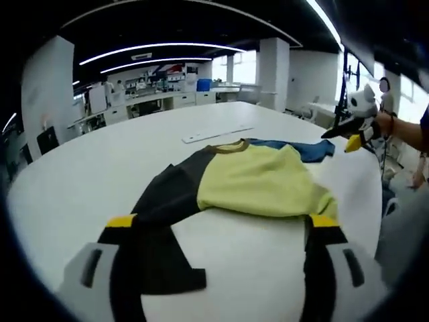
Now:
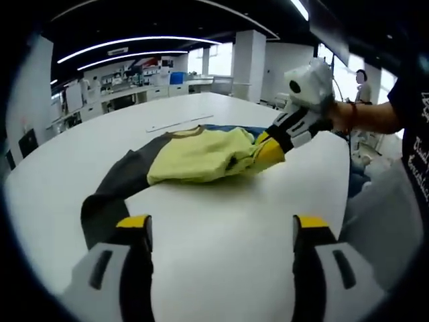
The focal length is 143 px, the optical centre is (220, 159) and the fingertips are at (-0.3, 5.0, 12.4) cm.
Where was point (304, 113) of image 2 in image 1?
[359, 126]
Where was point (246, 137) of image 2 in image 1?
[296, 155]
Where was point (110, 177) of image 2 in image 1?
[151, 195]
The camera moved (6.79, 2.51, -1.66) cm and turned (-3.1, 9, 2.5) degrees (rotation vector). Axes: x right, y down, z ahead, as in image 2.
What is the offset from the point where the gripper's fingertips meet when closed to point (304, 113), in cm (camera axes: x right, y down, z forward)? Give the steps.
Same point in image 1: (359, 126)
Lens distortion: too large to triangulate
Depth ≈ 20.6 cm
Right of the camera ≈ 14.6 cm
Down from the camera ≈ -7.9 cm
From the fingertips = (right, down, depth) - fingertips = (14.6, -7.9, 20.6) - (-0.3, 5.0, 12.4) = (14.9, -12.9, 8.2) cm
Between the fingers? no
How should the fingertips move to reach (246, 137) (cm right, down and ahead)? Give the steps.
Same point in image 1: (296, 155)
Lens distortion: too large to triangulate
Depth ≈ 34.9 cm
Right of the camera ≈ 6.5 cm
Down from the camera ≈ -5.6 cm
From the fingertips = (right, down, depth) - fingertips = (6.5, -5.6, 34.9) - (-0.3, 5.0, 12.4) = (6.8, -10.6, 22.5) cm
Between the fingers? no
